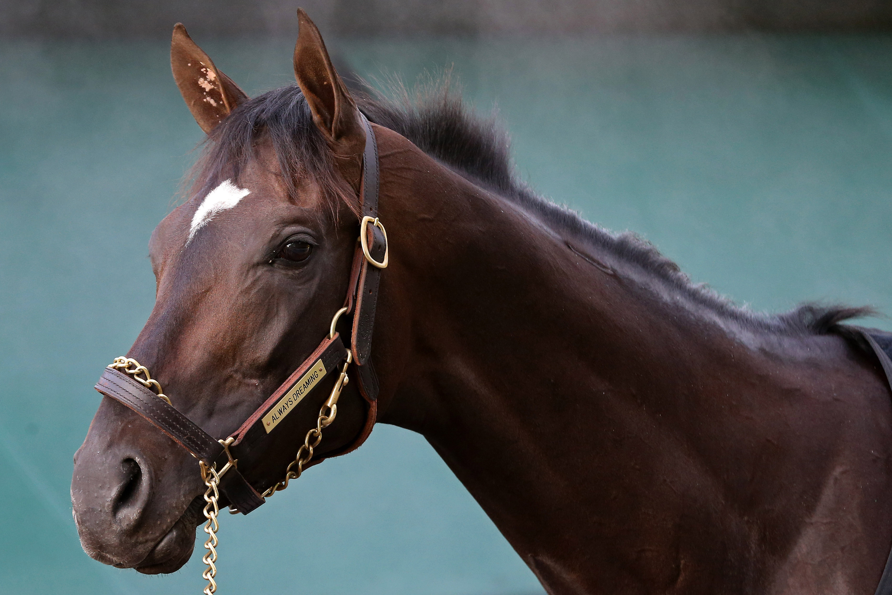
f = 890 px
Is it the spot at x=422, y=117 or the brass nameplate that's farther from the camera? The spot at x=422, y=117.
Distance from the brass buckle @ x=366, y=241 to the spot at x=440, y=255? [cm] About 11.1 centimetres.
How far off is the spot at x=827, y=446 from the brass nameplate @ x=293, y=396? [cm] About 70.1 centimetres.
